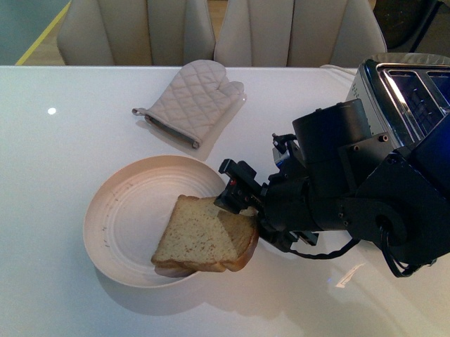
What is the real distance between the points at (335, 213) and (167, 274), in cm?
25.3
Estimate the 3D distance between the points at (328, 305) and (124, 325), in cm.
28.5
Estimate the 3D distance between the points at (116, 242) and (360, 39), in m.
0.89
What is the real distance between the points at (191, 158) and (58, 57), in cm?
69.5
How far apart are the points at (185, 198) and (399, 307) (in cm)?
34.5
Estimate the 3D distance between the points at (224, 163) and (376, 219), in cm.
15.3
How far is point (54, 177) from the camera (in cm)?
51.4
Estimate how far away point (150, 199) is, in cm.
47.4
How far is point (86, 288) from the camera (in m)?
0.40
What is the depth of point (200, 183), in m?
0.49
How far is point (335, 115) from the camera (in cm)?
22.3
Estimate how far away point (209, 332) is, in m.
0.38
